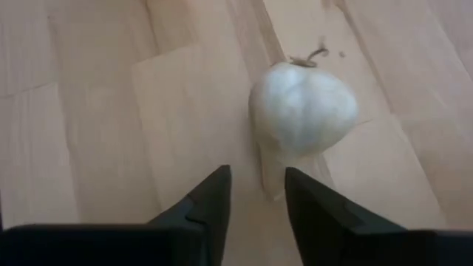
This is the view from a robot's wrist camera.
### Say whether the small white garlic bulb at pixel (303, 108) is less than 2 centimeters from the pincer tips.
no

